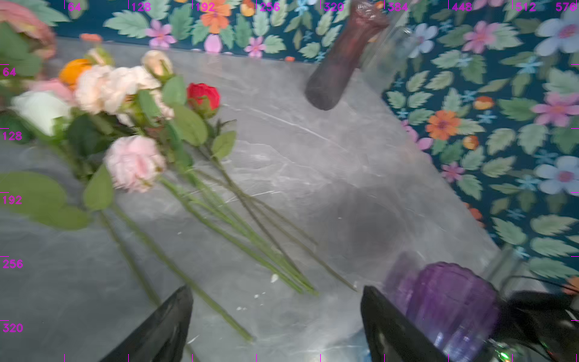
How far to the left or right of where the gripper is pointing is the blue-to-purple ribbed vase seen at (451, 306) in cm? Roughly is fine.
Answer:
My estimate is 26 cm to the right.
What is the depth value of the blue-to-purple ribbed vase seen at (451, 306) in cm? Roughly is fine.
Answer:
Approximately 30 cm.
